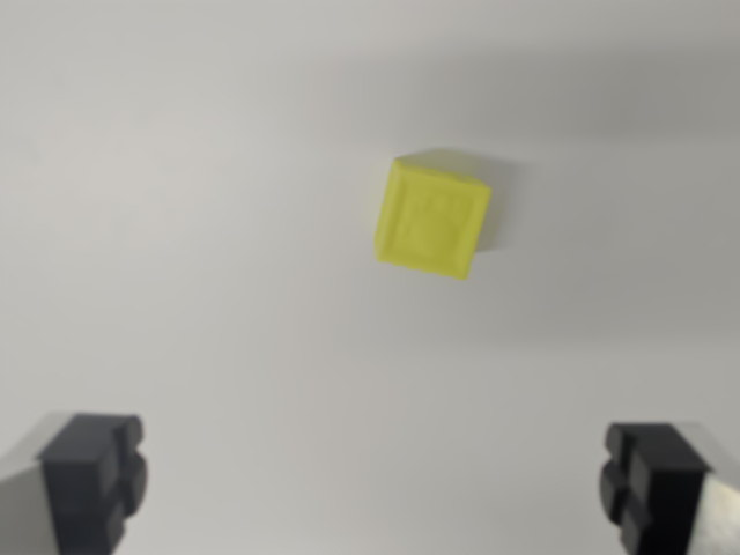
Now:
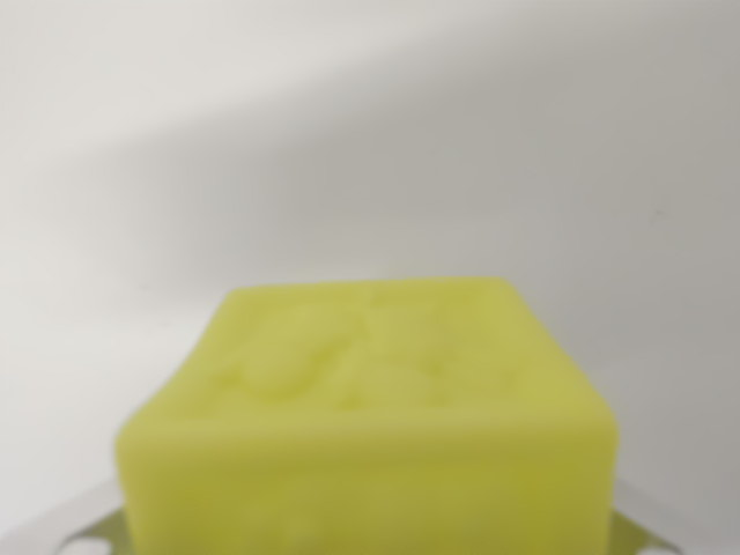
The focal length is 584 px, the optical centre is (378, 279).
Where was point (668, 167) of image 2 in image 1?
[551, 168]
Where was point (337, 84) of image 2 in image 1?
[438, 103]
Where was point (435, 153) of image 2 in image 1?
[467, 139]
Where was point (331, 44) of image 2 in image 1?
[441, 88]
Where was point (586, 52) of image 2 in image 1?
[531, 117]
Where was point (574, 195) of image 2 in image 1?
[514, 170]
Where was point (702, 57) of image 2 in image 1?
[571, 130]
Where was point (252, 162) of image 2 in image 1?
[397, 123]
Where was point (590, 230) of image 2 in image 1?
[517, 186]
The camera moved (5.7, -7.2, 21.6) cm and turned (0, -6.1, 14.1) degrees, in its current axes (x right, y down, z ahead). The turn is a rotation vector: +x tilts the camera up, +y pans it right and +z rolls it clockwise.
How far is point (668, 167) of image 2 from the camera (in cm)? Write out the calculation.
Same point in image 1: (551, 168)
Lens distortion: small
Corrected for the turn = (551, 168) rotated by (0, 6.1, -14.1) degrees = (586, 116)
Disparity in x = 586 - 668 = -82 px
Pixels from centre = 586 - 378 = 208 px
Depth = (focal length * move right - pixels from centre * move ahead) / disparity = (584 * 5.7 - 208 * 21.6) / (-82) = (3328.8 - 4492.8) / (-82) = -1164 / (-82) = 14.2 cm
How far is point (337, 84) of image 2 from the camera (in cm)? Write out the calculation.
Same point in image 1: (438, 103)
Lens distortion: small
Corrected for the turn = (438, 103) rotated by (0, 6.1, -14.1) degrees = (455, 84)
Disparity in x = 455 - 337 = 118 px
Pixels from centre = 455 - 378 = 77 px
Depth = (focal length * move right - pixels from centre * move ahead) / disparity = (584 * 5.7 - 77 * 21.6) / 118 = (3328.8 - 1663.2) / 118 = 1665.6 / 118 = 14.1 cm
